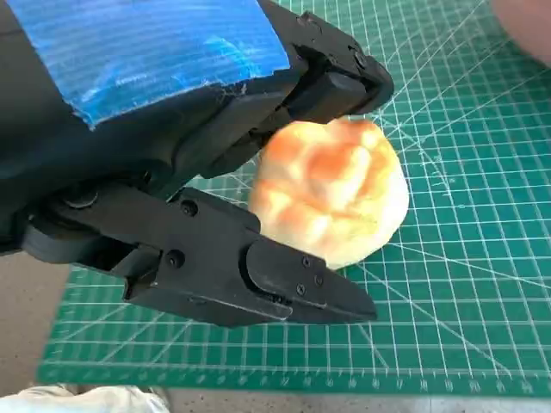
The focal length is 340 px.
Seen from the camera, the point at (170, 353) lies at a depth of 0.161m.
Looking at the point at (435, 138) and the point at (387, 297), the camera sits closer to the point at (387, 297).
The distance between the lens and the point at (430, 257) is 0.163m.
Looking through the camera, the point at (428, 394) is about 0.137m away.
For the point at (244, 388) versus the point at (496, 199), the deeper object is the point at (496, 199).
A string stretched from the point at (496, 199) to the point at (435, 138) would measure 0.048m.
